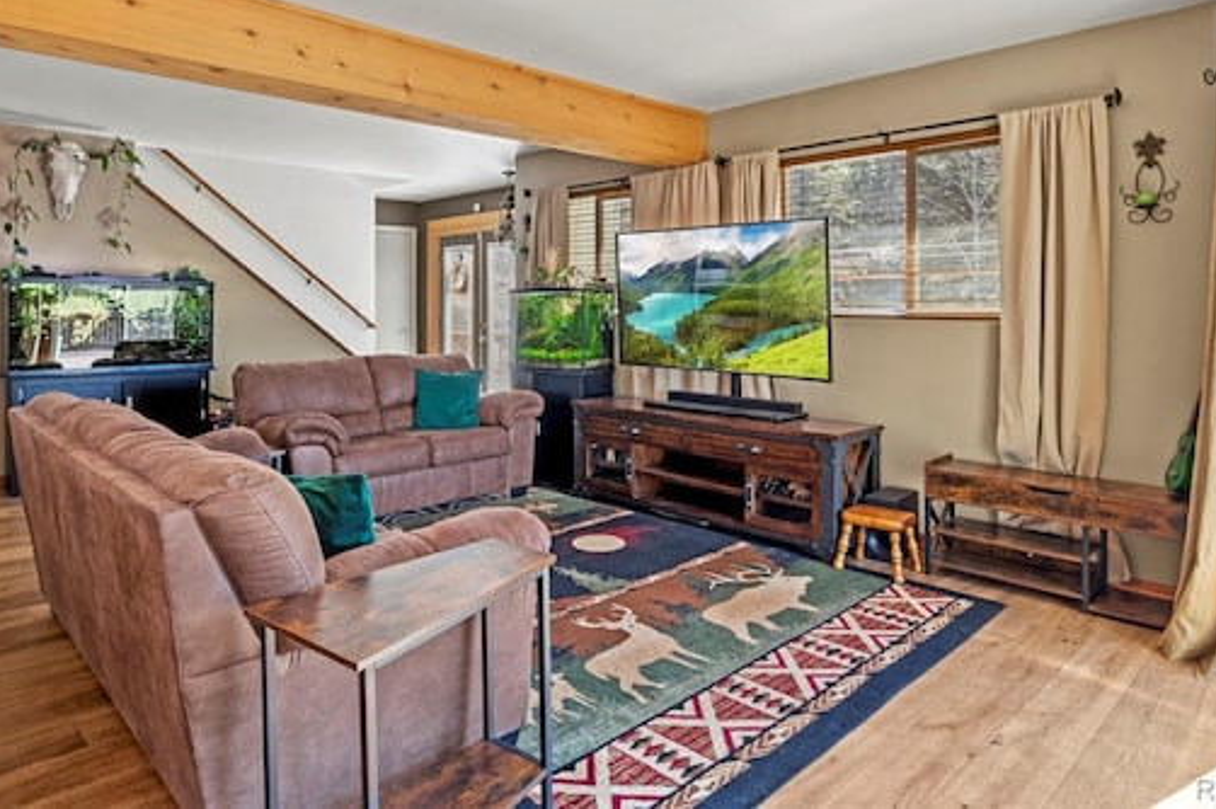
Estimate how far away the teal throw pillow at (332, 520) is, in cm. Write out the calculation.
Edges: (288, 480), (368, 480)
Actual span ≈ 22.3 cm
Apparent span = 368 − 288 = 80 px
Focal length ≈ 800 px
Depth = focal length × actual span ÷ apparent span = 800 × 22.3 ÷ 80 = 223.0 cm
